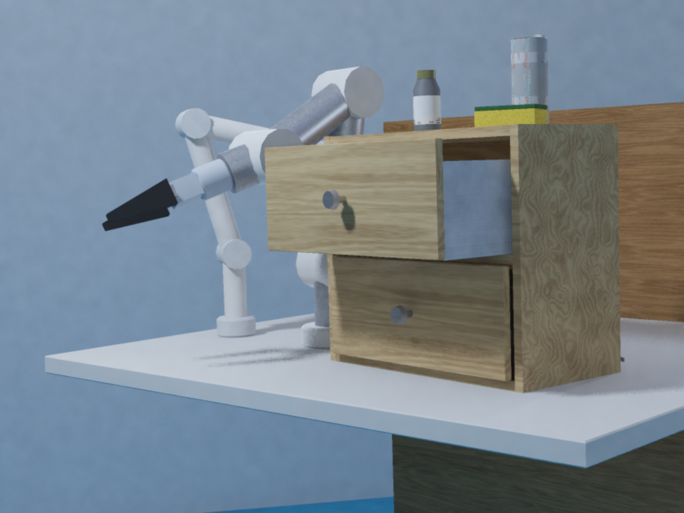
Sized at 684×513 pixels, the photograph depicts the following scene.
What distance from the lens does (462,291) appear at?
157.9 cm

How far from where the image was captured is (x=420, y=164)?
4.773ft

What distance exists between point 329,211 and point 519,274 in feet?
0.913

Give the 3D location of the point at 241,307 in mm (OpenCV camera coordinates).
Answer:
(-183, 93, 2126)

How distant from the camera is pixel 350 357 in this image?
1794mm

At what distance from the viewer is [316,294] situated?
6.470ft

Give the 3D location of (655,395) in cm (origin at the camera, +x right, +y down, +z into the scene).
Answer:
(40.0, 17.8, 148.0)

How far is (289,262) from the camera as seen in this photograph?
13.945ft

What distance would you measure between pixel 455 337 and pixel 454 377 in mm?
64

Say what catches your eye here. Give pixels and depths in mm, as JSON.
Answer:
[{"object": "sponge", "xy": [510, 115], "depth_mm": 1610}]

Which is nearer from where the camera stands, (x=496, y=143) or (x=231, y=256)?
(x=496, y=143)

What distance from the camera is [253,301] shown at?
423.5cm

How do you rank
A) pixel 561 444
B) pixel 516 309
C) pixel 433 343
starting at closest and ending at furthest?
1. pixel 561 444
2. pixel 516 309
3. pixel 433 343

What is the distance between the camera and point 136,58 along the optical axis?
4.097m

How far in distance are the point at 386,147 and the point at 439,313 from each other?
0.261 metres

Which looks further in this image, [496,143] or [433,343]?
[496,143]

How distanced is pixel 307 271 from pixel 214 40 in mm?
2346

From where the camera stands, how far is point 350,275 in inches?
69.27
